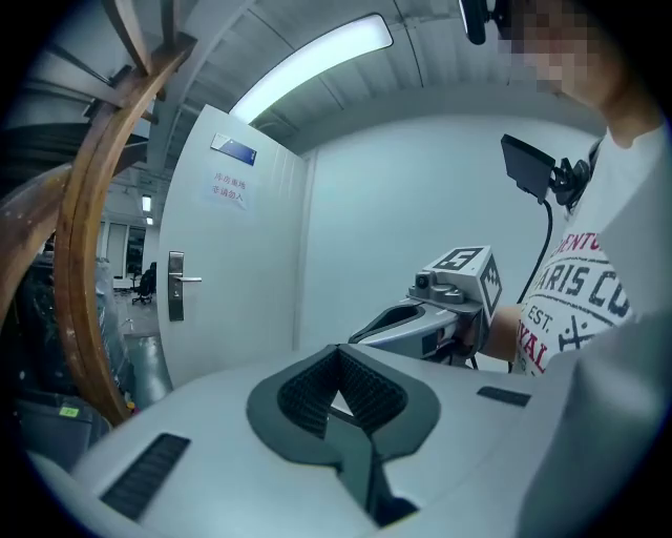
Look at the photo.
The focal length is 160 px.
What's the length of the vector from the surface at 238,322 to the surface at 318,178? Reply in plain English. The 3D distance between the surface at 238,322 and the surface at 318,178 comes to 118.1 centimeters.
What's the depth to the surface at 237,299? Reply in plain English. The surface at 237,299 lies at roughly 82.7 centimeters from the camera.
From this vantage point, how far off is the surface at 261,290? Reply in plain English. Looking through the camera, the surface at 261,290 is about 95.3 centimeters away.
From this vantage point, how far off is the surface at 238,322? Reply in plain English. The estimated depth of the surface at 238,322 from the camera is 83.3 centimeters.
